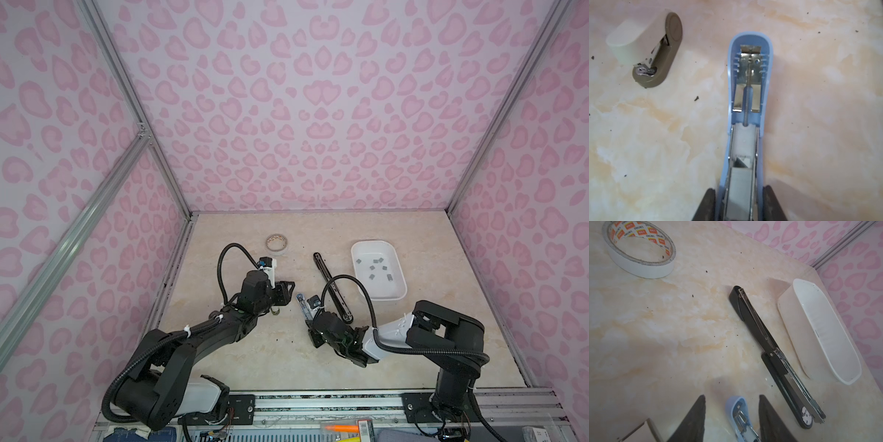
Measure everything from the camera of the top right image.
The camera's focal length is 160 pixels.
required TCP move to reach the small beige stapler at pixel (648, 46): 6.5 centimetres left; 7.0 centimetres up; 6.5 centimetres forward
